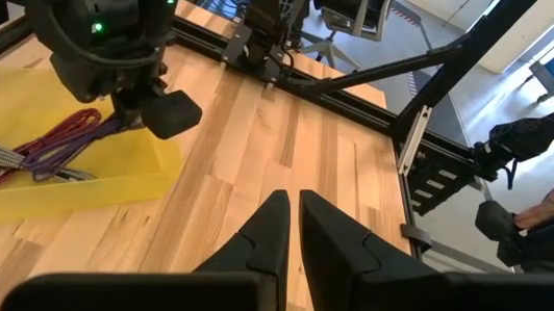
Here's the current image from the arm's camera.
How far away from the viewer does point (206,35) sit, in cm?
roughly 72.3 cm

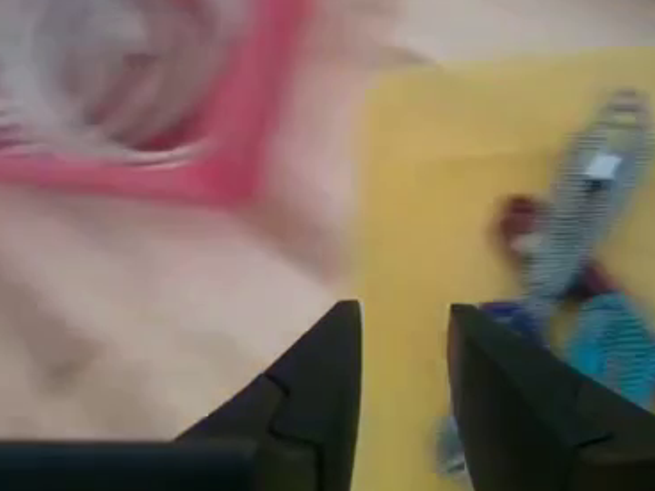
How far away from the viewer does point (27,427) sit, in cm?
roughly 30.7 cm

